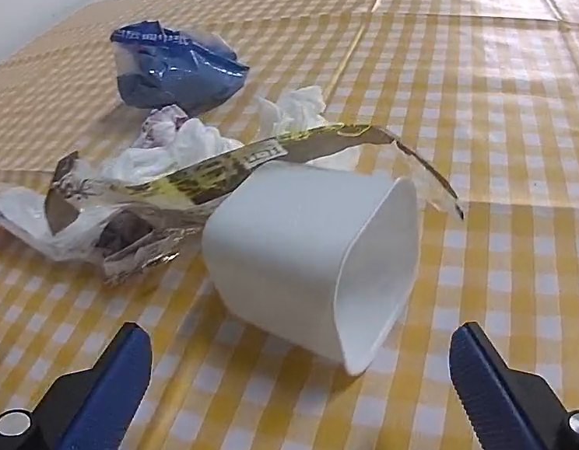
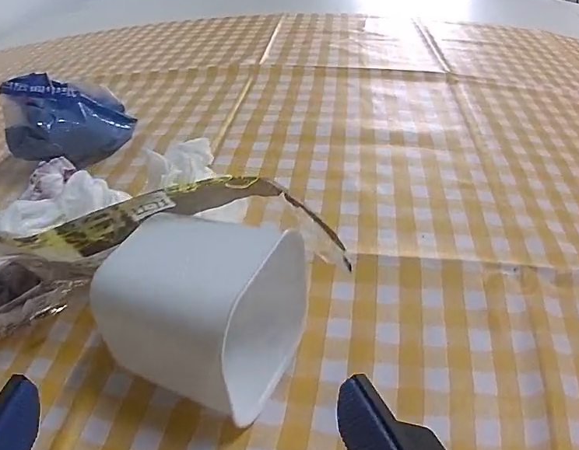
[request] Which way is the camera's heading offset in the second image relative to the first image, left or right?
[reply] right
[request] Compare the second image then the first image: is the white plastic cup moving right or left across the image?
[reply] right
